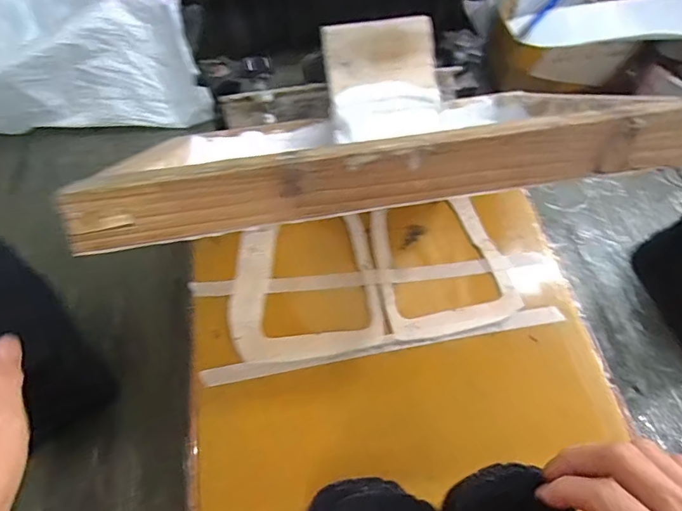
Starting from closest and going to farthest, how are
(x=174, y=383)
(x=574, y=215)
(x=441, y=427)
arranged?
(x=441, y=427)
(x=174, y=383)
(x=574, y=215)

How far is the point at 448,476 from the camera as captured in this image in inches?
14.16

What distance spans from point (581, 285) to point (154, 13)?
0.592 meters

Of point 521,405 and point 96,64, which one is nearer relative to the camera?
point 521,405

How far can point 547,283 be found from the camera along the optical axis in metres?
0.437

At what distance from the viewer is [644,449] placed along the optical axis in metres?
0.239

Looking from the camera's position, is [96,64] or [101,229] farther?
[96,64]

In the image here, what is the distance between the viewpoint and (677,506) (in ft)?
0.703

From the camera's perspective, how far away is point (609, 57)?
57.4 cm

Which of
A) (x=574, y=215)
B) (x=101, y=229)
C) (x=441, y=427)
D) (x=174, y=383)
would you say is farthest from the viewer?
(x=574, y=215)

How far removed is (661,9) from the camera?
534 millimetres

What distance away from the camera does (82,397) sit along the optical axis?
17.39 inches

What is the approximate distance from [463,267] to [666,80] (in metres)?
0.371

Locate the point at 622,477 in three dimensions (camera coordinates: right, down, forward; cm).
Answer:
(14.6, 11.5, 23.2)

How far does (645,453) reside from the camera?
0.236 metres

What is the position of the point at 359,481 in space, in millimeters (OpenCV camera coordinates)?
(13, 154, 311)

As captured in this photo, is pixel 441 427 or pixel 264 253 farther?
pixel 264 253

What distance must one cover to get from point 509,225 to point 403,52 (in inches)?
7.93

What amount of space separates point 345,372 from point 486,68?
502mm

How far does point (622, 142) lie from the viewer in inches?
9.08

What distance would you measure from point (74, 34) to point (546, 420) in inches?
25.79

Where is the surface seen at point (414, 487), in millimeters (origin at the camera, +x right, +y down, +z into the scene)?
(58, 181, 354)

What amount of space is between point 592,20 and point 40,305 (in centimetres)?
70.1
